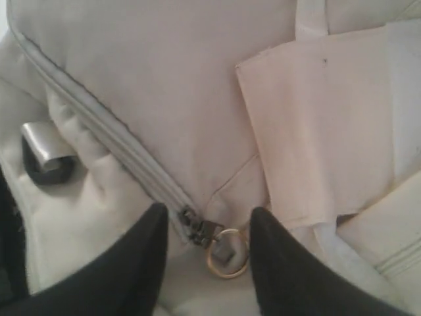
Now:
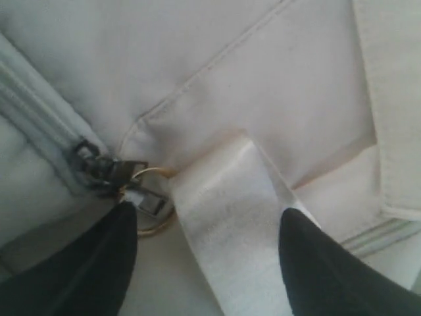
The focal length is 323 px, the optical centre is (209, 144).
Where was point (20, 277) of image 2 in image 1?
on the gripper
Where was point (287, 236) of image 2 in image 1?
on the gripper
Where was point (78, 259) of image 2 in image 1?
on the gripper
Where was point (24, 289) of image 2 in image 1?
on the gripper
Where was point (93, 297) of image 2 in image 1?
on the gripper
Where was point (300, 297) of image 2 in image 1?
on the gripper
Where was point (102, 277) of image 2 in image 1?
on the gripper
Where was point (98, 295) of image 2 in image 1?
on the gripper
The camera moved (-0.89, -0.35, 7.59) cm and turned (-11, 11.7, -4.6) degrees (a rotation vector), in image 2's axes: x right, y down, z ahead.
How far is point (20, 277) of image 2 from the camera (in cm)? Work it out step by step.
In image 1: it moves with the camera, so can't triangulate
Depth by eye ≈ 6.9 cm
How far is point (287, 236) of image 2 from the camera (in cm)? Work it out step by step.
In image 1: it moves with the camera, so can't triangulate
Depth by eye ≈ 10.9 cm
